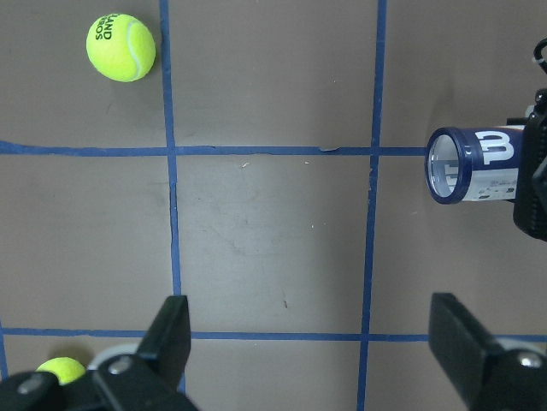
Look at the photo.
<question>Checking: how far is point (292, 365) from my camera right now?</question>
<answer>0.525m</answer>
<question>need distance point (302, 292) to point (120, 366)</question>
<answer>0.418m</answer>
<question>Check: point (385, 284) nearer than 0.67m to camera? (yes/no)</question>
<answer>Yes</answer>
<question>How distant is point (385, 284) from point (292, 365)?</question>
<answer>0.162m</answer>
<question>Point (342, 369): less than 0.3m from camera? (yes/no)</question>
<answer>No</answer>
